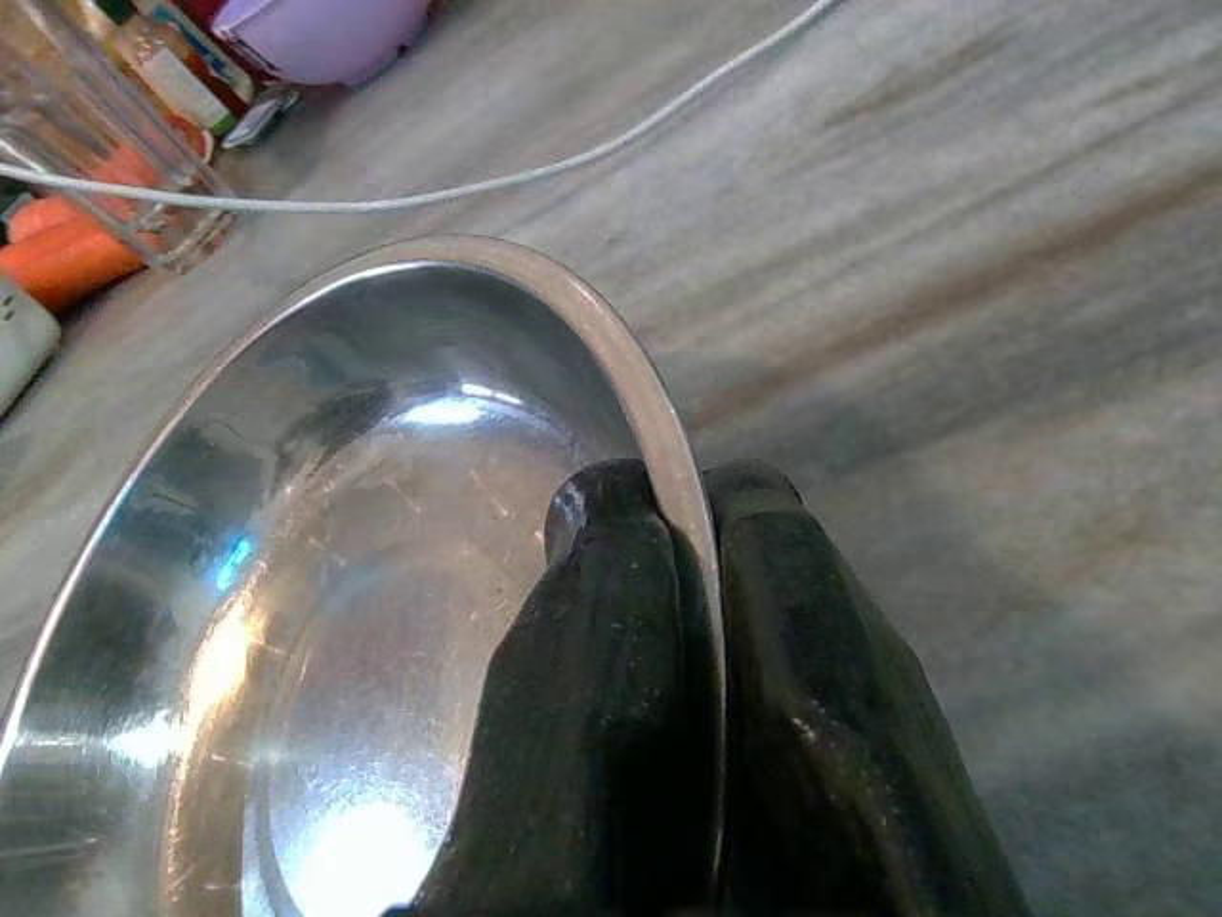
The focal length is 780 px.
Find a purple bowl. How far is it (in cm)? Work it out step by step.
Position in the image: (316, 42)
Edge pixels: (235, 42), (409, 42)
Span in pixels = 409 − 235 = 174 px
Actual span ≈ 9.3 cm
Distance from the camera = focal length × actual span / span in pixels = 780 × 9.3 / 174 = 41.7 cm
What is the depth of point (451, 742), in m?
0.129
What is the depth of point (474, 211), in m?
0.247
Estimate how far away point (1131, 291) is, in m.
0.117
